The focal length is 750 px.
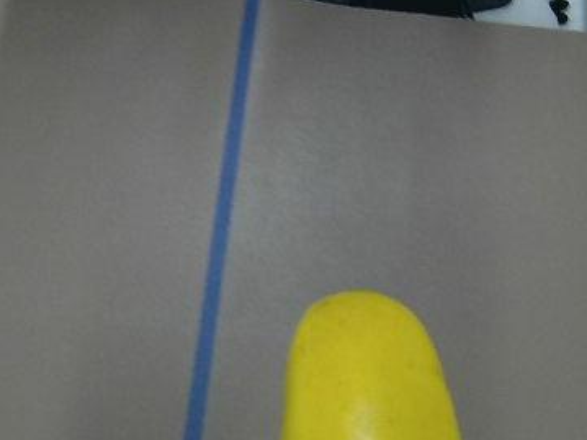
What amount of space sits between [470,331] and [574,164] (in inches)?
5.41

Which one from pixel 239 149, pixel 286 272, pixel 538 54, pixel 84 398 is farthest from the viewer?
pixel 538 54

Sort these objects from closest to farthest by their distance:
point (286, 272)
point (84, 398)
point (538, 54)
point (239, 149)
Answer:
point (84, 398) < point (286, 272) < point (239, 149) < point (538, 54)

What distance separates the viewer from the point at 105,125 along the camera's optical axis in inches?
19.51

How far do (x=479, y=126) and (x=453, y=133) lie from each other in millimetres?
19

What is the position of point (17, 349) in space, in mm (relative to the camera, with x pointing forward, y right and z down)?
(436, -159, 75)

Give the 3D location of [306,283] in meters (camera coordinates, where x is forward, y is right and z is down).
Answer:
(0.456, 0.008, 0.039)

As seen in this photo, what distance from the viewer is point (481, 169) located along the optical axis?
1.605 feet

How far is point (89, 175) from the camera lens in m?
0.481

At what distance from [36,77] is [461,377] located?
1.098ft

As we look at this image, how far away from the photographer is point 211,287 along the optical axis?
454 mm

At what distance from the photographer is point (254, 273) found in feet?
1.501

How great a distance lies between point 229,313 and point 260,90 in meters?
0.155

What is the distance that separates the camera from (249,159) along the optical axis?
48.8 cm

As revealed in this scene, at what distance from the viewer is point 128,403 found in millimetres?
425

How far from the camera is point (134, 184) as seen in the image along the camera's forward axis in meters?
0.480

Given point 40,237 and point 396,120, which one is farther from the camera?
point 396,120

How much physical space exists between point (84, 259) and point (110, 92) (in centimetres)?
11.8

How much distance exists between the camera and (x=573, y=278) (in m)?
0.460

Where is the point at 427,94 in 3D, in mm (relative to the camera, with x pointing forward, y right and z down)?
(511, 90, -85)

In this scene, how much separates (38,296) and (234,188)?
0.135m

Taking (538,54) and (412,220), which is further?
(538,54)

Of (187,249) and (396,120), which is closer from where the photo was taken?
(187,249)
